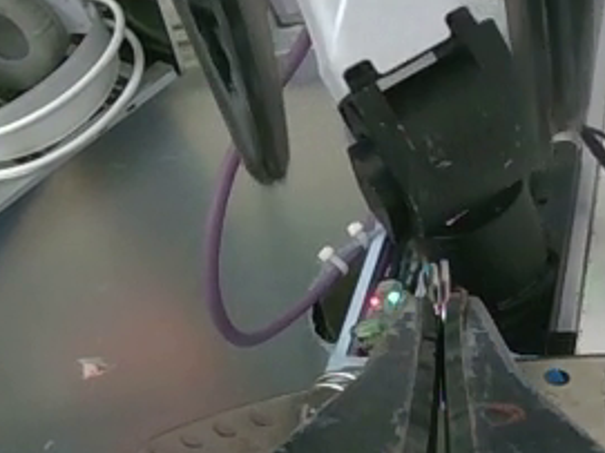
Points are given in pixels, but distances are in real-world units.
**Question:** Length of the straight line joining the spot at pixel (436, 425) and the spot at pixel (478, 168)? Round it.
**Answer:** About 0.31 m apart.

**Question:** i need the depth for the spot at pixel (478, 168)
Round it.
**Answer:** Maybe 0.40 m.

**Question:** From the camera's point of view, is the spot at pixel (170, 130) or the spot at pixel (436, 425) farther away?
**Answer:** The spot at pixel (170, 130) is the more distant one.

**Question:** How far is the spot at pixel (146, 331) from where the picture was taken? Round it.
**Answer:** That's 0.57 m.

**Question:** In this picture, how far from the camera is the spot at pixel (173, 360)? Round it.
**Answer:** Maybe 0.55 m.

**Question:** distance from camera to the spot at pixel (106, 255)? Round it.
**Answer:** I'd say 0.64 m.

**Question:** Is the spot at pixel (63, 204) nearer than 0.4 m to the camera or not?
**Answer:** no

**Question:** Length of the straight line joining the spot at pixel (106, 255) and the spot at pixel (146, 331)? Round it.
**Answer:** Close to 0.09 m.

